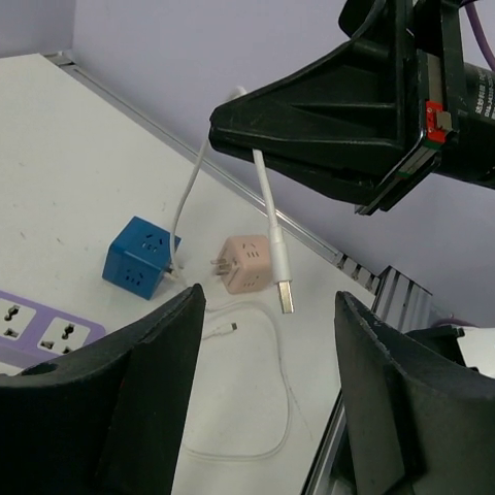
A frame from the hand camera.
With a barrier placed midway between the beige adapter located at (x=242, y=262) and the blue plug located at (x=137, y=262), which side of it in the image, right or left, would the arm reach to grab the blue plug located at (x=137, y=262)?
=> Left.
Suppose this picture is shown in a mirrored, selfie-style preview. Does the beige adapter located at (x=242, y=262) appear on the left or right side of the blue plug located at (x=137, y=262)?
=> Left.
